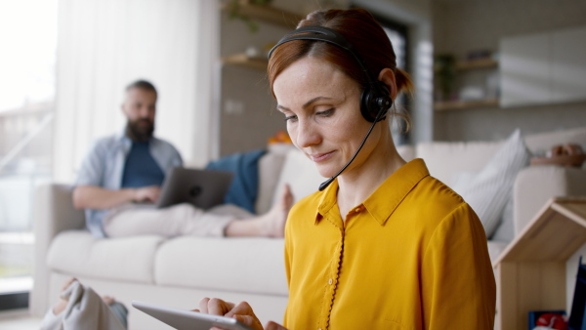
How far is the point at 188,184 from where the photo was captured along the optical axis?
254 centimetres

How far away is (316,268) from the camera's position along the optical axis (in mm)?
913

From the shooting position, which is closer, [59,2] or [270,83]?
[270,83]

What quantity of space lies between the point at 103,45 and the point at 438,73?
4.22m

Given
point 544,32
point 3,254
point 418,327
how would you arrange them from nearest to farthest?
point 418,327 < point 3,254 < point 544,32

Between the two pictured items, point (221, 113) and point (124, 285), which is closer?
point (124, 285)

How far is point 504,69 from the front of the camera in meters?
6.04

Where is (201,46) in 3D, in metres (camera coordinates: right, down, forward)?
(-0.74, -0.96, 4.45)

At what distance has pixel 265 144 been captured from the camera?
496cm

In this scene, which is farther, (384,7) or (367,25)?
(384,7)

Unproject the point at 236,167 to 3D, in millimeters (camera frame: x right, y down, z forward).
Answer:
(-305, 13, 2992)

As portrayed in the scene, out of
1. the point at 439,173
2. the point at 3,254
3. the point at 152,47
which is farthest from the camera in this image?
the point at 152,47

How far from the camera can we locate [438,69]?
657 centimetres

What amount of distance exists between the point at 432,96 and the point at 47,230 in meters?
5.07

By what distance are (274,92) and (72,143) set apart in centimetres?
303

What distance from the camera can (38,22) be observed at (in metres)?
3.37

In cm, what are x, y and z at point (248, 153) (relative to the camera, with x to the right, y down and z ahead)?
(-25, -6, 310)

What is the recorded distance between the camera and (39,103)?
342cm

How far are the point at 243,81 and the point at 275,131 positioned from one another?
568 millimetres

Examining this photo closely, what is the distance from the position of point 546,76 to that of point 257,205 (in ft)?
13.6

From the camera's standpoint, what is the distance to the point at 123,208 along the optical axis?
2670 millimetres

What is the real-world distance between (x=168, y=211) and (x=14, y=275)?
1.34 metres

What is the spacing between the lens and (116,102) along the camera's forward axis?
3805 mm
